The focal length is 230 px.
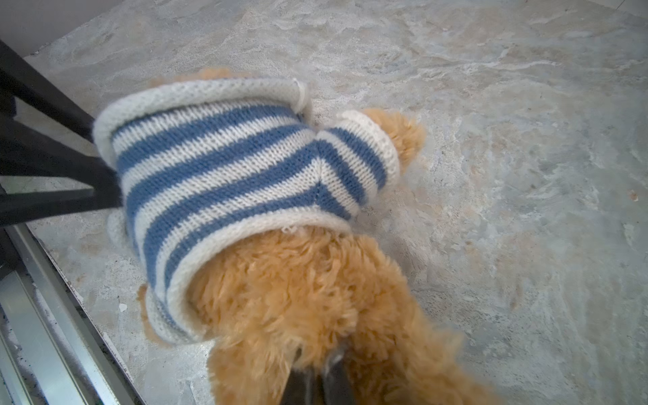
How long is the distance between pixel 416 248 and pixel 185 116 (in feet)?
0.662

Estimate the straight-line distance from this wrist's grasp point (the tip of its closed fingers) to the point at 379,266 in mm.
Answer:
44

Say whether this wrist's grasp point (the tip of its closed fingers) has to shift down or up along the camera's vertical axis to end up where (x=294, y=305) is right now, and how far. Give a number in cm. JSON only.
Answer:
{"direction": "up", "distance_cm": 1.9}

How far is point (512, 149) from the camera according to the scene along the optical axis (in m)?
0.248

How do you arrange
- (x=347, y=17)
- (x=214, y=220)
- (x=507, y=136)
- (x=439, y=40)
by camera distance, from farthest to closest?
(x=347, y=17)
(x=439, y=40)
(x=507, y=136)
(x=214, y=220)

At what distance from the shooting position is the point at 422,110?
27.5cm

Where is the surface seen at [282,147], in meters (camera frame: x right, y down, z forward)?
(-0.013, -0.028, 0.099)

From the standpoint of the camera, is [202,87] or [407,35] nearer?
[202,87]

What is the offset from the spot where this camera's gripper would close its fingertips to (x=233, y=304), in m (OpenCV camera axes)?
(-0.032, -0.016, 0.002)

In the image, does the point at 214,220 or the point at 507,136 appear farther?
the point at 507,136

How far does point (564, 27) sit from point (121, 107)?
1.717ft

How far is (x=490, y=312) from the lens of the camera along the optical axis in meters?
0.189

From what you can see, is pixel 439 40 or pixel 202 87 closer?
pixel 202 87

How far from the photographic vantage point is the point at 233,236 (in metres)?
0.086

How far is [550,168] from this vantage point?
0.773ft

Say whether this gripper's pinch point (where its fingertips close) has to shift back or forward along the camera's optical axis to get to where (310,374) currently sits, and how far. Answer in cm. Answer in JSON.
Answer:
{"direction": "back", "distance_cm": 2.4}

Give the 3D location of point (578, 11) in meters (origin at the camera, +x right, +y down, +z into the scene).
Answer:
(0.380, -0.276, 0.329)

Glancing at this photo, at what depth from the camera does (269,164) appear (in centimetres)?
9.5

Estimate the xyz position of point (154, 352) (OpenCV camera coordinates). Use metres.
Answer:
(-0.134, 0.107, 0.194)

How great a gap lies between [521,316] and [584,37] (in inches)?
14.85

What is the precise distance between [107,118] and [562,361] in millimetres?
321

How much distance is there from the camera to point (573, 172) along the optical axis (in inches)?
9.14

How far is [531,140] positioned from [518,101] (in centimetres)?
5.6

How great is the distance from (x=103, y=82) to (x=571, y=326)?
23.51 inches

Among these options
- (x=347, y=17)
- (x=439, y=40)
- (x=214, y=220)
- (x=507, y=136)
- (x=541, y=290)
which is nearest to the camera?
(x=214, y=220)

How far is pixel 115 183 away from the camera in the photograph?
4.43 inches

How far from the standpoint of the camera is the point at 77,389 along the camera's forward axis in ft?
0.606
